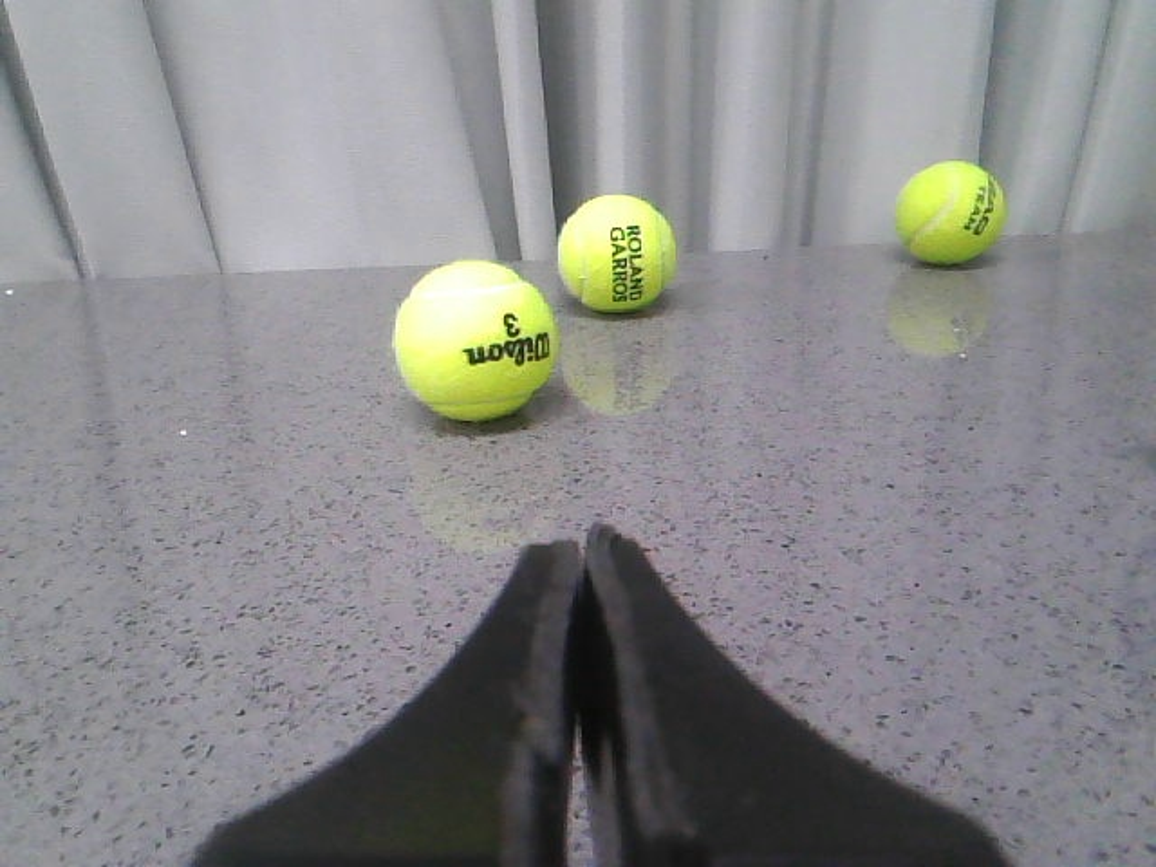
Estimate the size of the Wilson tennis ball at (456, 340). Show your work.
Real size ~ 6.7 cm
Opposite edges: (392, 340), (555, 340)
Apparent size = 555 - 392 = 163 px
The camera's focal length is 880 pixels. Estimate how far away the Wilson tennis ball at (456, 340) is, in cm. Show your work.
Distance from the camera = focal length * real size / apparent size = 880 * 6.7 / 163 = 36.2 cm
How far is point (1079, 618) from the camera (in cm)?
24.5
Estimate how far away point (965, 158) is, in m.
0.623
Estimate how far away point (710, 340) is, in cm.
46.7
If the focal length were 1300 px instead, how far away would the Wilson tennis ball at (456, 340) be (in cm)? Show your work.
Distance from the camera = focal length * real size / apparent size = 1300 * 6.7 / 163 = 53.4 cm
